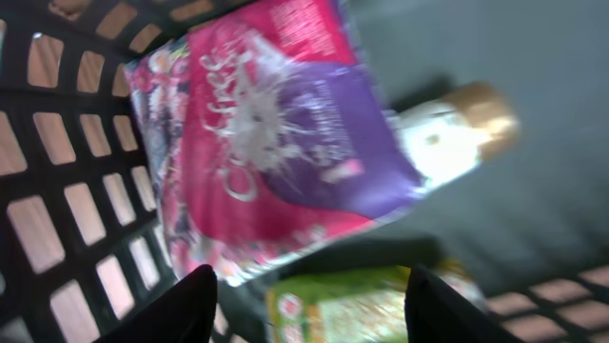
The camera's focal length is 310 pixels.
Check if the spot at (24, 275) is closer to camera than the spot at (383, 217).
Yes.

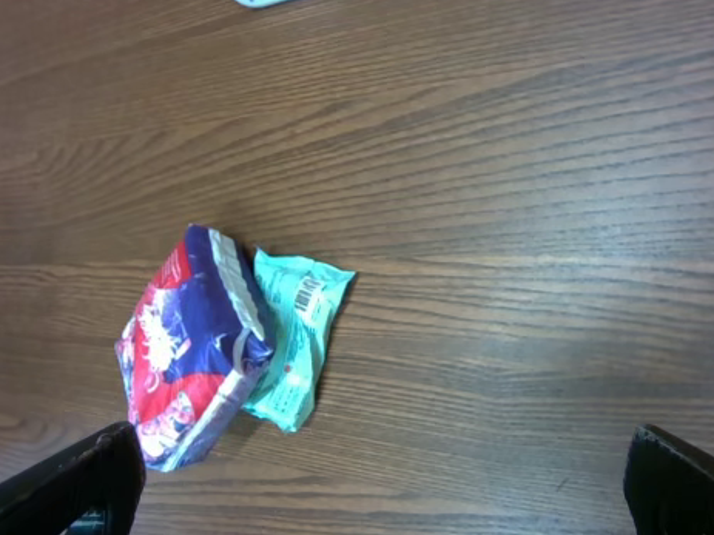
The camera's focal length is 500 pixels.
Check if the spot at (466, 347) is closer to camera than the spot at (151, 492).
Yes.

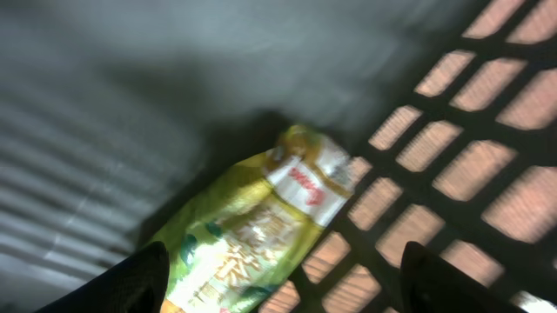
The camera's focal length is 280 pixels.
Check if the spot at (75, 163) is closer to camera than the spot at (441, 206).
No.

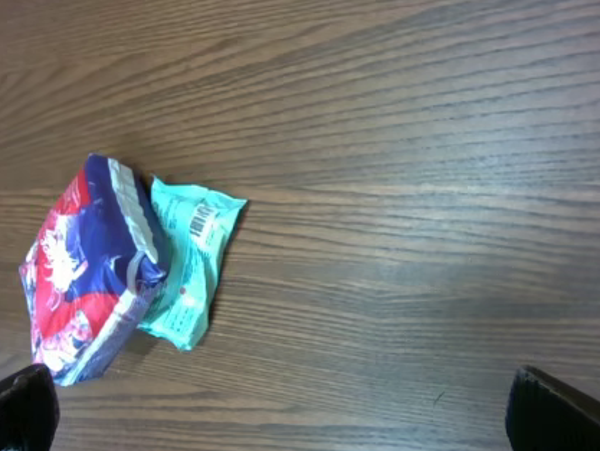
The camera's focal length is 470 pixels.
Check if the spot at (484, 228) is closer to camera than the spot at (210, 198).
Yes.

